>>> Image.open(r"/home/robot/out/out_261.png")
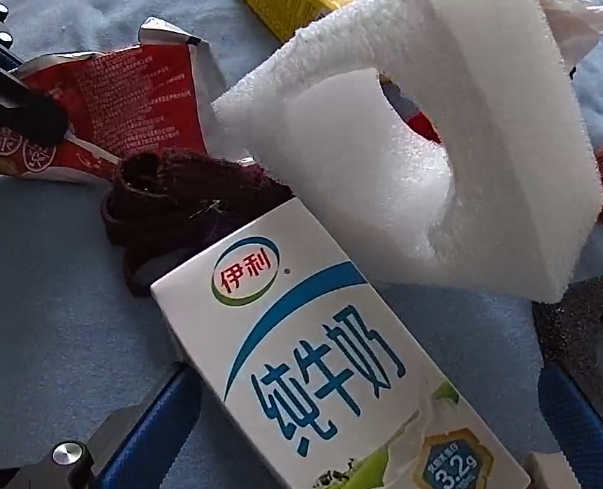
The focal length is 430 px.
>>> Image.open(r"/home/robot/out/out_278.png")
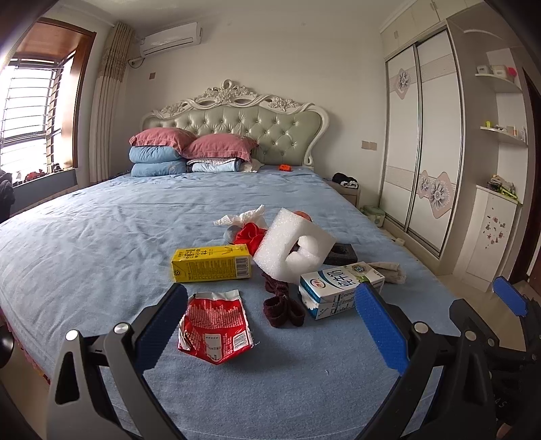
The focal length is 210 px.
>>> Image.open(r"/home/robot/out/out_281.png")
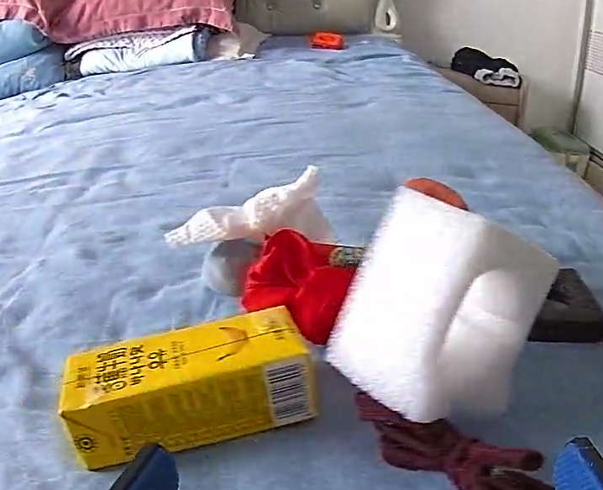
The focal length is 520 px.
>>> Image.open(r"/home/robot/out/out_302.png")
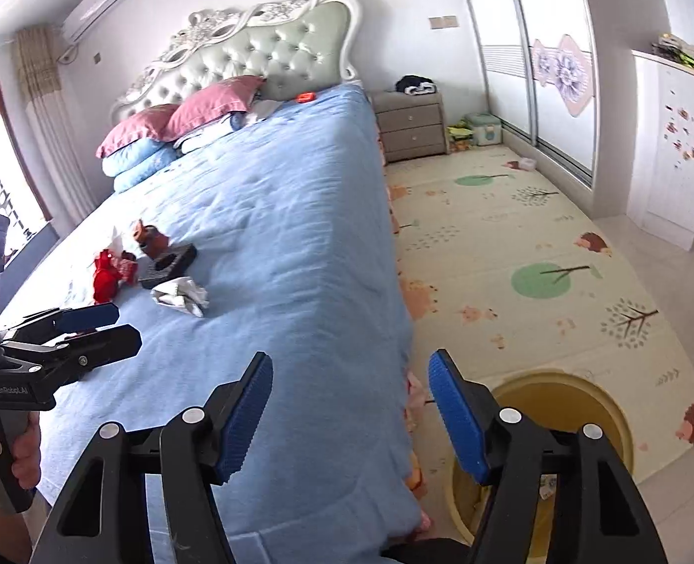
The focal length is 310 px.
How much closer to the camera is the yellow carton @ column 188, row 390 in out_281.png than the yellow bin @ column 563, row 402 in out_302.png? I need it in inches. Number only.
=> 6.1
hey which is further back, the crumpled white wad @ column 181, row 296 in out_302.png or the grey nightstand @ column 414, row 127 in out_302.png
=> grey nightstand
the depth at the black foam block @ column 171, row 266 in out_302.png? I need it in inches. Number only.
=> 12.9
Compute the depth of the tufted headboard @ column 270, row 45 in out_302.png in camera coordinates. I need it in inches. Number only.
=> 59.1
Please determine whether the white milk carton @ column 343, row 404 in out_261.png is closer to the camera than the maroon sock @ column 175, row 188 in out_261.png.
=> Yep
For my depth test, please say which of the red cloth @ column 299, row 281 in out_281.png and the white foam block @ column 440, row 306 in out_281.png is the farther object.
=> red cloth
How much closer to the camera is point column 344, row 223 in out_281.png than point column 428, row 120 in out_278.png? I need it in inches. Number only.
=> 31.3
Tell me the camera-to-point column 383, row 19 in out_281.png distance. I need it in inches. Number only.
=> 75.0
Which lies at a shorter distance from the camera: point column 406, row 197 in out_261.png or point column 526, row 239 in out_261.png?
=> point column 526, row 239 in out_261.png
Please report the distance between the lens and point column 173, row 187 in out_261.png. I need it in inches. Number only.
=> 5.0
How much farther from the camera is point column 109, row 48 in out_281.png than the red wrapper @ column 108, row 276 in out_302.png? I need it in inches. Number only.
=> 46.1
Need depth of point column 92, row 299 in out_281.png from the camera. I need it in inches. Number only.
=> 14.1
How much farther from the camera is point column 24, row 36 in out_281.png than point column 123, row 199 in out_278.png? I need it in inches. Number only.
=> 25.1
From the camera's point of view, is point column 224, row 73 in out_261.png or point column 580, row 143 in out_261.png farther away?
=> point column 224, row 73 in out_261.png
